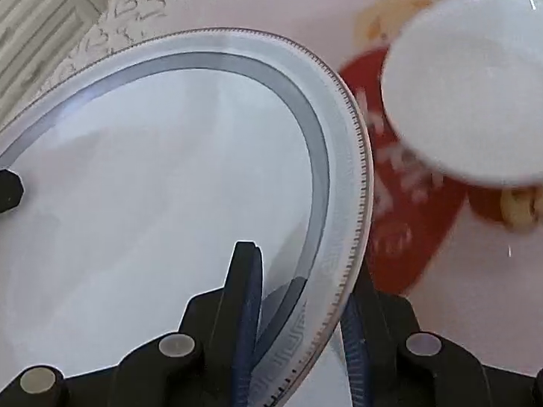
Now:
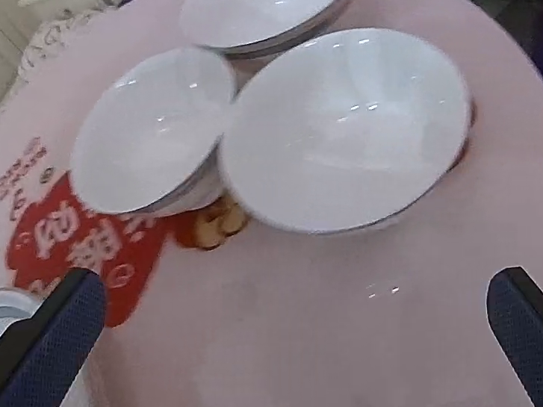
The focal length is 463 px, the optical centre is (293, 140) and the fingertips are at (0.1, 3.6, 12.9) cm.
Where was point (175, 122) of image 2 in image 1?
[508, 75]
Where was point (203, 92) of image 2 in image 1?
out of view
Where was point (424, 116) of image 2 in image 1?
out of view
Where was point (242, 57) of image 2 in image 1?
out of view
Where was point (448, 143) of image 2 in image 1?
out of view
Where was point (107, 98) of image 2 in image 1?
[428, 23]
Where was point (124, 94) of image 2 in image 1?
[450, 25]
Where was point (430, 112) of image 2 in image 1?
out of view
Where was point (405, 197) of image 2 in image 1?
out of view
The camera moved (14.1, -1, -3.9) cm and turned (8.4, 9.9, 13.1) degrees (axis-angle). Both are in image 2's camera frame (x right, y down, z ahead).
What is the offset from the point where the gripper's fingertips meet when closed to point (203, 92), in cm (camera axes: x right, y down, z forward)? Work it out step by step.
Match in image 1: out of view, so can't triangulate
Depth by eye ≈ 28.0 cm
Right of the camera = (x − centre x) × depth ÷ focal length = (203 − 293) × 28.0 ÷ 463 = -5.4 cm
Down from the camera = (y − centre y) × depth ÷ focal length = (92 − 140) × 28.0 ÷ 463 = -2.9 cm
From the fingertips = (right, down, depth) − fingertips = (-5.4, -2.9, 28.0) − (0.1, 3.6, 12.9) = (-5.5, -6.5, 15.1) cm
Is that point where the fingertips would close? no
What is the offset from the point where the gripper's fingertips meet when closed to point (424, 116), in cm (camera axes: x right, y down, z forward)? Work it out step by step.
Match in image 1: out of view, so can't triangulate
Depth by eye ≈ 22.1 cm
Right of the camera ≈ 6.5 cm
Down from the camera ≈ -1.2 cm
From the fingertips = (right, down, depth) − fingertips = (6.5, -1.2, 22.1) − (0.1, 3.6, 12.9) = (6.4, -4.8, 9.2) cm
Is that point where the fingertips would close? no
